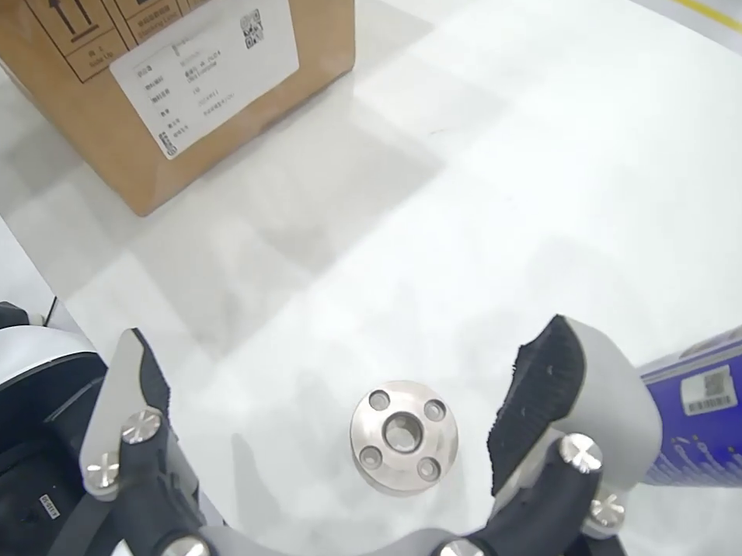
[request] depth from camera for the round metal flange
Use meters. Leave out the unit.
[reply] 0.21
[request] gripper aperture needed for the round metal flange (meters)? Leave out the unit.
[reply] 0.06
